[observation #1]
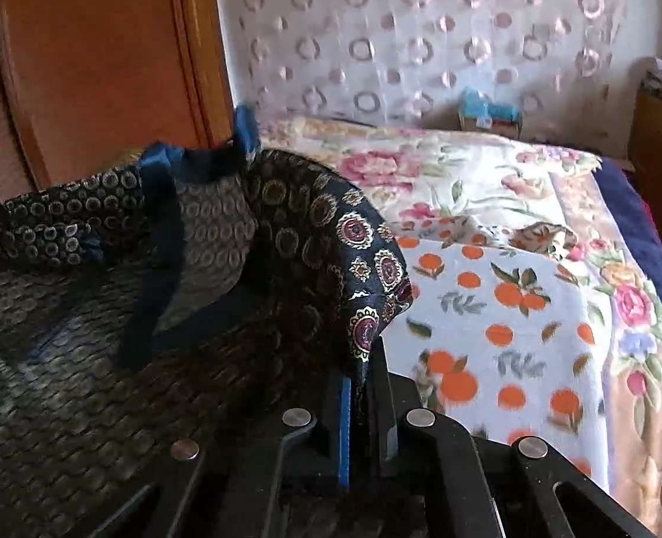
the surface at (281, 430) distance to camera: 0.08 metres
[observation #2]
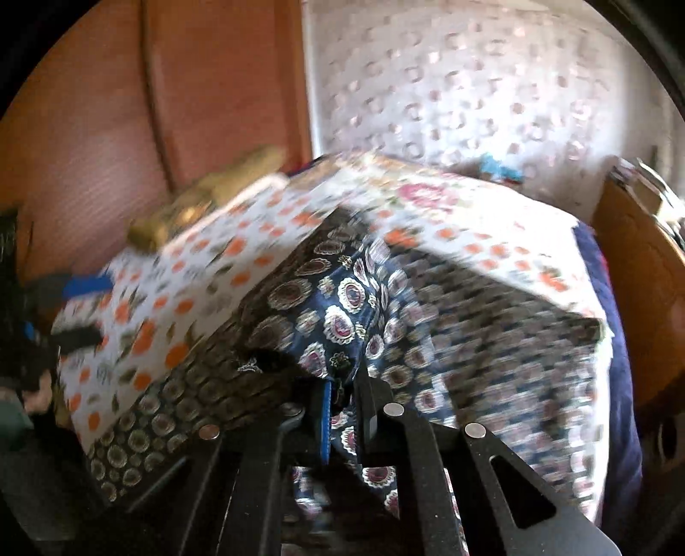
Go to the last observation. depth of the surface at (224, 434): 0.07 metres
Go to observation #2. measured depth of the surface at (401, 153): 1.90 metres
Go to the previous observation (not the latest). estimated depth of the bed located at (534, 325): 0.24 metres
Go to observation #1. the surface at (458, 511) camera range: 0.05 metres
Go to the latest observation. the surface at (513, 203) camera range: 1.03 metres
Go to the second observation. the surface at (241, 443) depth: 0.07 metres
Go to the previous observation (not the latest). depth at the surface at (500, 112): 1.61 metres
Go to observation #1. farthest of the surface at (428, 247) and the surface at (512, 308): the surface at (428, 247)
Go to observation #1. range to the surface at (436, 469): 0.06 metres
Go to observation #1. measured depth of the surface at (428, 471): 0.07 metres
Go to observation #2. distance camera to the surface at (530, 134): 1.28 metres
